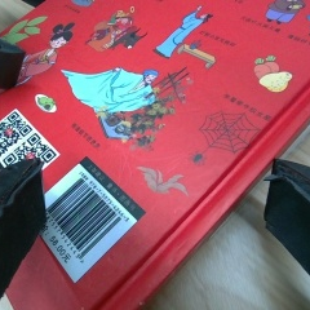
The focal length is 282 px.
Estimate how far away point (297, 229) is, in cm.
7.4
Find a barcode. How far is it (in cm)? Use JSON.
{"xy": [87, 214], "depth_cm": 9.2}
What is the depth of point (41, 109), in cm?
13.2
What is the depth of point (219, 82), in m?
0.109
